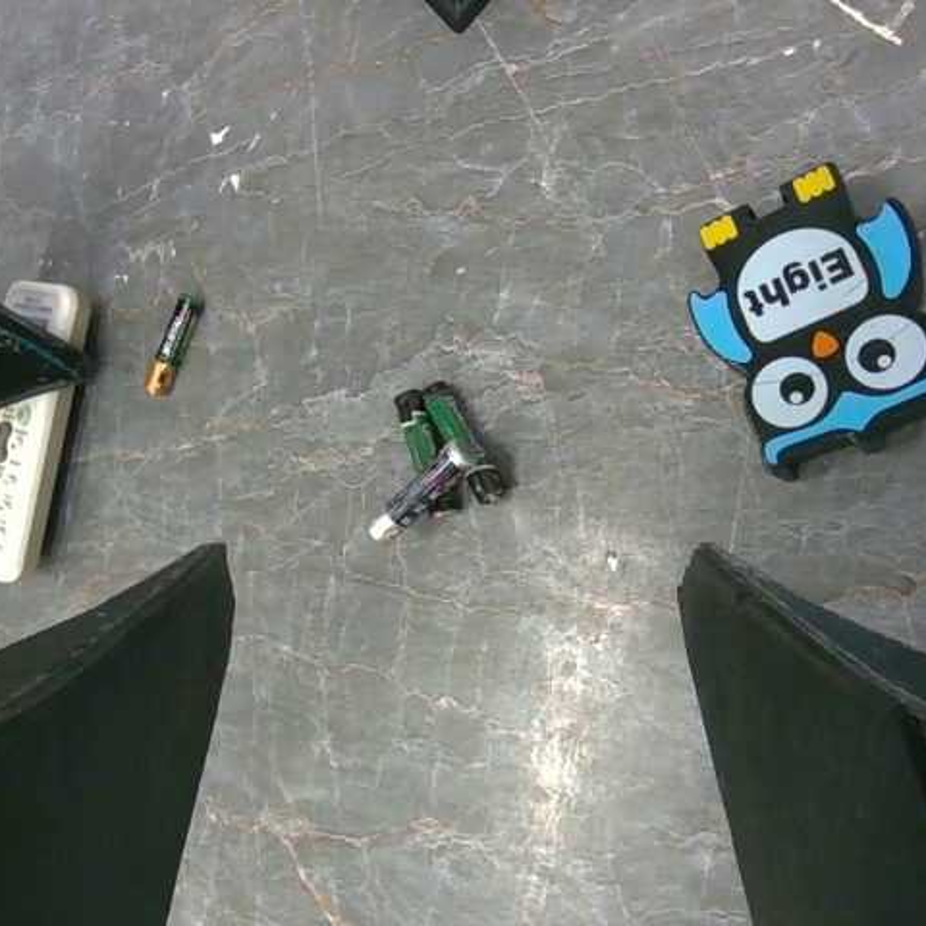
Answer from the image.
The blue-and-black owl gadget at x=813, y=319 on the left side of the tool? Answer yes or no. -> No.
Project the fingertip-to-remote at x=0, y=519 vector onto the approach axis: how long is it in cm? Leave out the unit. -> 12.8
How far ahead along the tool axis is the blue-and-black owl gadget at x=813, y=319 from the TCP in cm? Leave out the unit. -> 7.3
Which way is the remote at x=0, y=519, left or right of the gripper jaws? -> left
